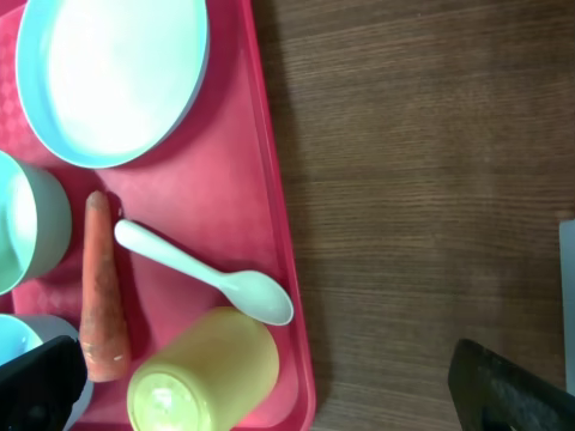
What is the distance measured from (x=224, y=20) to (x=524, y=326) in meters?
0.278

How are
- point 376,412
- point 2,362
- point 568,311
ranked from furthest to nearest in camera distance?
point 2,362 → point 376,412 → point 568,311

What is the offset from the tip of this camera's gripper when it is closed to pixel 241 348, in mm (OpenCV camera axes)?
(-23, 48, 145)

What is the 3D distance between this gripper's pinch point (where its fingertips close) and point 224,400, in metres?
0.134

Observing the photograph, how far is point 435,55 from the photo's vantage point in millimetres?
240

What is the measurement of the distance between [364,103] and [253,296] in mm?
146

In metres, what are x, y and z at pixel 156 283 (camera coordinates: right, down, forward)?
(-0.103, 0.053, 0.300)

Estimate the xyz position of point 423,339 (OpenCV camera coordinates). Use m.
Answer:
(0.084, 0.077, 0.246)

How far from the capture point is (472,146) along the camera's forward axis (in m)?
0.236

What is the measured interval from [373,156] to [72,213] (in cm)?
25.4

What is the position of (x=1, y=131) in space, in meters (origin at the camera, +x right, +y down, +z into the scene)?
(-0.271, -0.080, 0.349)

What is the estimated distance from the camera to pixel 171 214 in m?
0.295

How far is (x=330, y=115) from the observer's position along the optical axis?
10.22 inches

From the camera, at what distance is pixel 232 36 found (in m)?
0.277

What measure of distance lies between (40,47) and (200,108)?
166 mm

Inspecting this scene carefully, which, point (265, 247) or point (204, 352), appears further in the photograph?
point (265, 247)

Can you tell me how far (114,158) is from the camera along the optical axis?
0.989 ft

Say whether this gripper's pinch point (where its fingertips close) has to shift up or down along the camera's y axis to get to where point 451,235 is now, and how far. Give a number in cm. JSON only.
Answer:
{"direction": "up", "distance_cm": 2.3}

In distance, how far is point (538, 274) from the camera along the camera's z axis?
0.745ft

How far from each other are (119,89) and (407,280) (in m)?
0.261

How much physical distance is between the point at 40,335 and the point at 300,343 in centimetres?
19.8

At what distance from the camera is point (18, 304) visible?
1.139ft

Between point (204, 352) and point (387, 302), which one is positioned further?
point (387, 302)

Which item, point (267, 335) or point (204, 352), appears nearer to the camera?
point (204, 352)

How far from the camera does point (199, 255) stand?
28.8 cm

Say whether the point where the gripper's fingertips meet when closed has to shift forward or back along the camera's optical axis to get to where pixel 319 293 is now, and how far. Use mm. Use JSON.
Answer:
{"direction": "forward", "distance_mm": 170}

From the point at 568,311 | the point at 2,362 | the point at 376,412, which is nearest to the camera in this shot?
the point at 568,311
